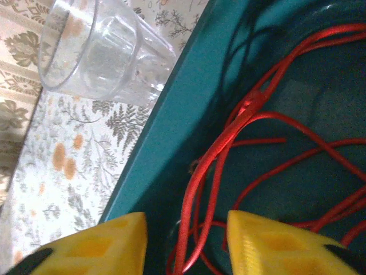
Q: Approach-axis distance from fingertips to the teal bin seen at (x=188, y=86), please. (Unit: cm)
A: 5.3
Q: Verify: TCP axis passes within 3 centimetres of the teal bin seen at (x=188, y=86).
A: no
